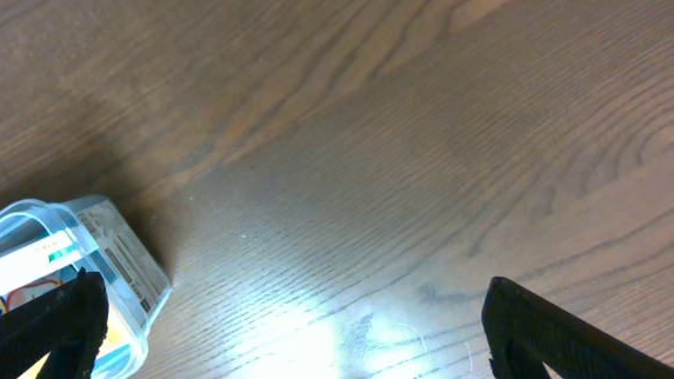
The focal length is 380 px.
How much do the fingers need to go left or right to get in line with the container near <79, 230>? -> 151 mm to the left, roughly.
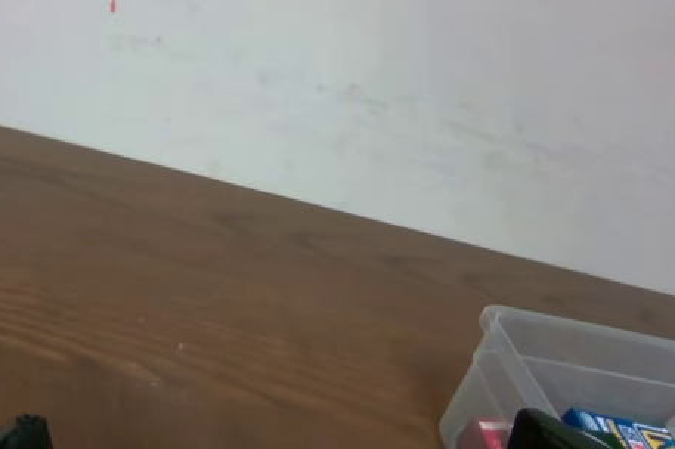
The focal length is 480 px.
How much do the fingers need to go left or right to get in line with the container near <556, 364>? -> 196 mm to the right, roughly.
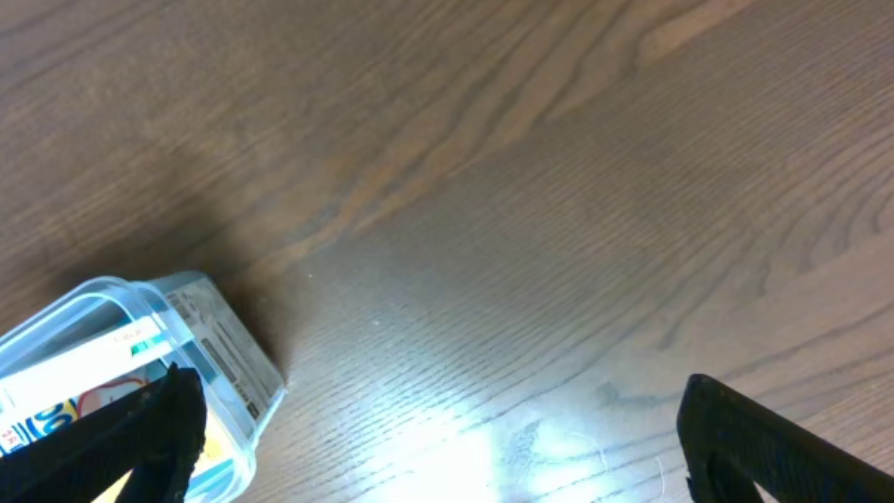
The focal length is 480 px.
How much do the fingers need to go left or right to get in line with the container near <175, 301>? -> 154 mm to the left, roughly.
